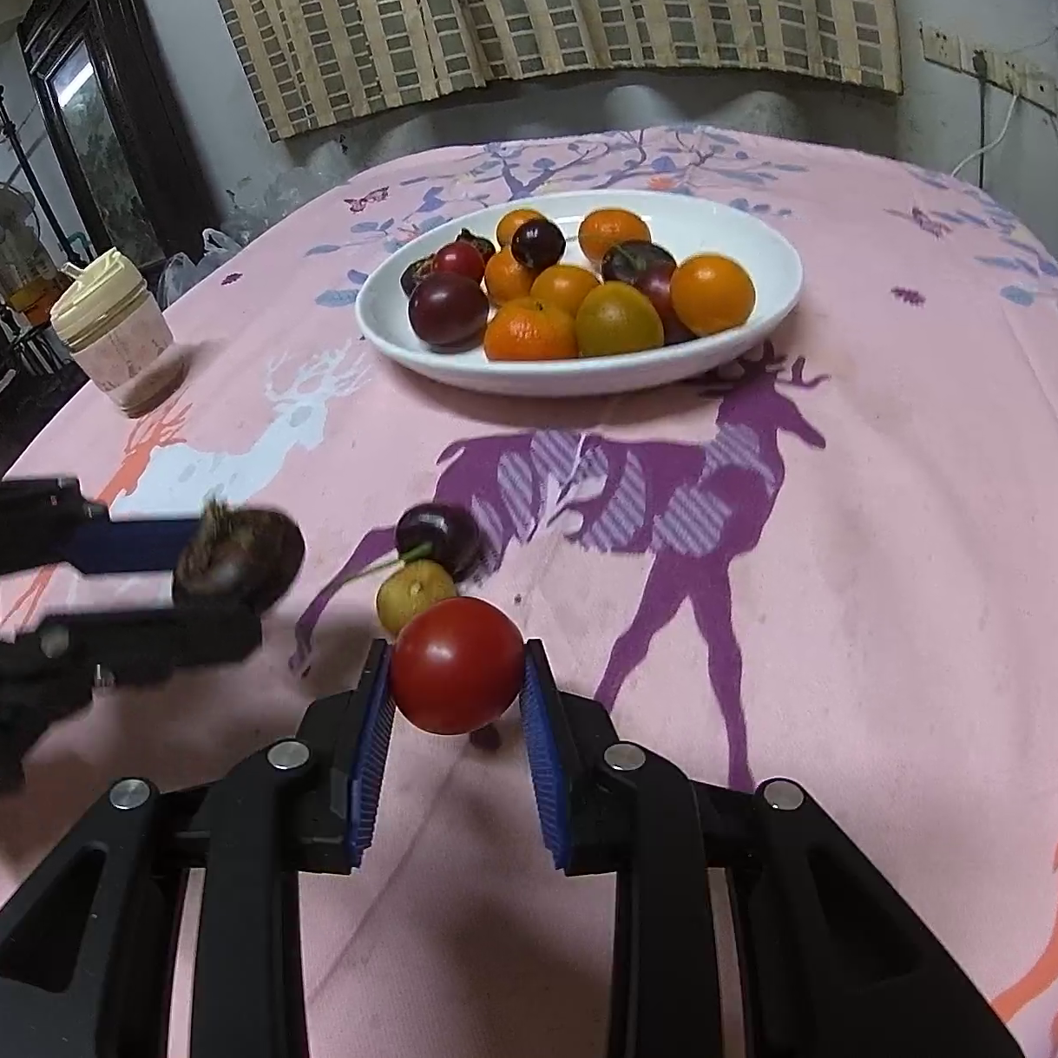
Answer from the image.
(1) Does the red tomato near [456, 660] measure less than 1.5 in from side to side?
A) No
B) Yes
Solution: B)
(2) Could you work out the distance between the red tomato near [456, 660] and the yellow-green fruit near [418, 586]?
A) 1.1 in
B) 0.7 in
C) 2.4 in
D) 1.6 in
Solution: C)
(3) Tell me how far into the scene the red tomato near [456, 660] sits, measured from the camera.
A) 4.1 in
B) 13.8 in
C) 25.3 in
D) 7.5 in
Solution: A)
(4) Tell me the distance from the viewpoint to the yellow-green fruit near [418, 586].
A) 6.5 in
B) 10.9 in
Solution: A)
